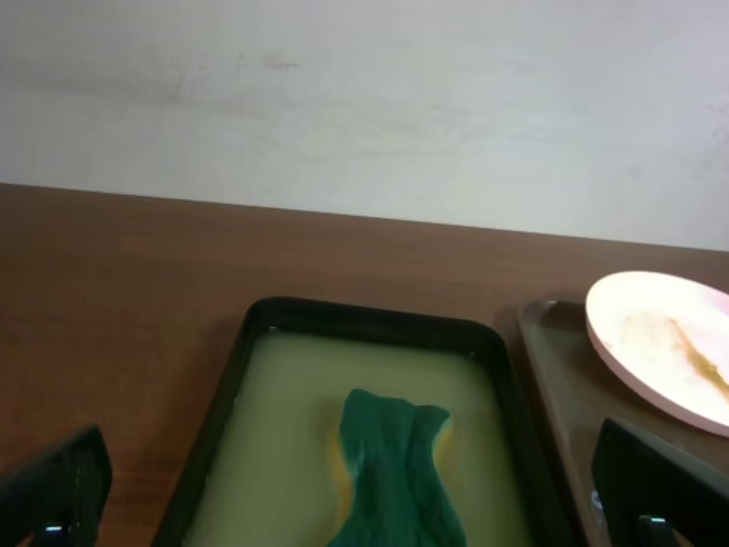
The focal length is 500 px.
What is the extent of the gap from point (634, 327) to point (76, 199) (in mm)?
655

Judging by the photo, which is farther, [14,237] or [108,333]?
[14,237]

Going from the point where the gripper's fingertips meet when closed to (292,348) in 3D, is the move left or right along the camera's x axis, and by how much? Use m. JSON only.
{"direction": "left", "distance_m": 0.055}

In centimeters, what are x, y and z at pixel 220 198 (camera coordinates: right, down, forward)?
(-17.9, -9.4, 61.2)

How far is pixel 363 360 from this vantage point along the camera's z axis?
1.277 ft

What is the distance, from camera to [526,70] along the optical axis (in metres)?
0.562

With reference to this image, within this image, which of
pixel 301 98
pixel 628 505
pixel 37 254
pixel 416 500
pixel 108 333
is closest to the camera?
pixel 628 505

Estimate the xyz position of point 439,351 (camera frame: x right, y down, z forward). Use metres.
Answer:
(0.062, 0.064, 0.407)

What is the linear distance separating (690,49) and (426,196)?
1.106ft

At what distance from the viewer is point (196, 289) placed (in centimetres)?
47.1

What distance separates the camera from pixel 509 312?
0.506 meters

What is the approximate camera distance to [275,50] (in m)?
0.541

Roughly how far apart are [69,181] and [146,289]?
0.796 feet

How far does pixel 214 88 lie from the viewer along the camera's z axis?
55.5 centimetres

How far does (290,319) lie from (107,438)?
5.96 inches

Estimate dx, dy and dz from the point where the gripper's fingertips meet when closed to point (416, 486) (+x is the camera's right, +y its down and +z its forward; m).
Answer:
(0.032, 0.086, 0.181)

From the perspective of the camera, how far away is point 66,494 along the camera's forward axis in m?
0.080

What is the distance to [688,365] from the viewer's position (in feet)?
1.472

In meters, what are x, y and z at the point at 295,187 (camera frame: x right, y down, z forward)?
(-0.086, -0.106, 0.610)

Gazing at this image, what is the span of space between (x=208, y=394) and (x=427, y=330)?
0.564 feet

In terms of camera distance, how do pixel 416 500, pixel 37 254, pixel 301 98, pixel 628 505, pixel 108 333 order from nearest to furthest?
pixel 628 505 → pixel 416 500 → pixel 108 333 → pixel 37 254 → pixel 301 98

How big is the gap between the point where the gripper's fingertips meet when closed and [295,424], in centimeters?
23.9

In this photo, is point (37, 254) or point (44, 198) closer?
point (37, 254)

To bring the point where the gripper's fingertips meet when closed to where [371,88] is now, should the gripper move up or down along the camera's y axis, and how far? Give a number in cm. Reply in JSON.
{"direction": "up", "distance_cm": 24.5}

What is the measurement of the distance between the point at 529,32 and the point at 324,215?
0.320 metres

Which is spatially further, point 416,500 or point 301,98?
point 301,98

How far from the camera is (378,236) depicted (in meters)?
0.636
